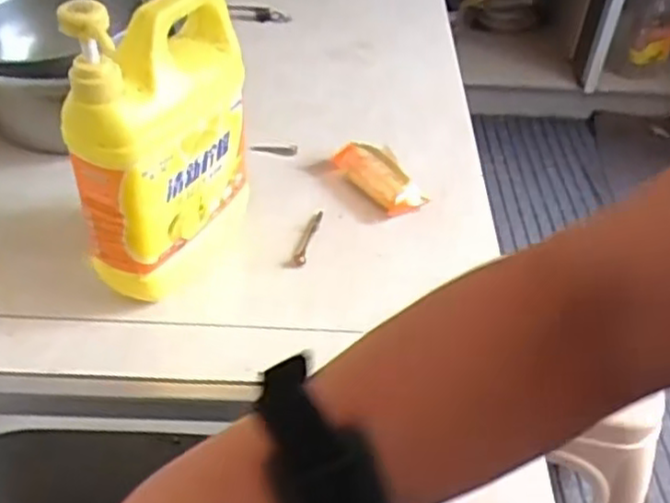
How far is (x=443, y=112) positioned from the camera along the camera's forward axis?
84.2 cm

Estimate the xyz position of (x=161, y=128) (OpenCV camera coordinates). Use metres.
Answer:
(-0.119, -0.085, 0.499)

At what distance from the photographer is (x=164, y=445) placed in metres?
0.536

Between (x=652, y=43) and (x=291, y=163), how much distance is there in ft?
5.799

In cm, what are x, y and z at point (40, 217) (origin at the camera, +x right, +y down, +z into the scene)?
(-26.5, -3.1, 65.9)

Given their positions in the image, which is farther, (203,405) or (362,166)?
(362,166)

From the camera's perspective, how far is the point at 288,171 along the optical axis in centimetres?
73.0

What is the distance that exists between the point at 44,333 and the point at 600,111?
2.003 metres

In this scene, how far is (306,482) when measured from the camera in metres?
0.234

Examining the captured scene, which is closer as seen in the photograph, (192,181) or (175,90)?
(175,90)

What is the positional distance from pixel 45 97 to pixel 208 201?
0.200m

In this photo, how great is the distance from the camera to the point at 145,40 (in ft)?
1.589

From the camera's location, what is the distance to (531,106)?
2205mm

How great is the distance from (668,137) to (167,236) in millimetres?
2139

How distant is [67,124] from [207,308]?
18.4 centimetres

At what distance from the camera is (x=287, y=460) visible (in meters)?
0.234

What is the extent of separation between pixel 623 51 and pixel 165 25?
77.48 inches

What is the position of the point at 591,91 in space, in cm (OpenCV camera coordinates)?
(77.9, -48.6, 216.9)

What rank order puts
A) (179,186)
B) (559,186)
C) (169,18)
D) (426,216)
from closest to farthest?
(169,18)
(179,186)
(426,216)
(559,186)

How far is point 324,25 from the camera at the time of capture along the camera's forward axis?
0.987 metres

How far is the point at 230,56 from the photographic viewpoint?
54.7cm

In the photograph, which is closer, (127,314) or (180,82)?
(180,82)

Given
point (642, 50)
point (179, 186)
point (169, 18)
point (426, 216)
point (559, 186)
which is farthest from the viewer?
point (642, 50)
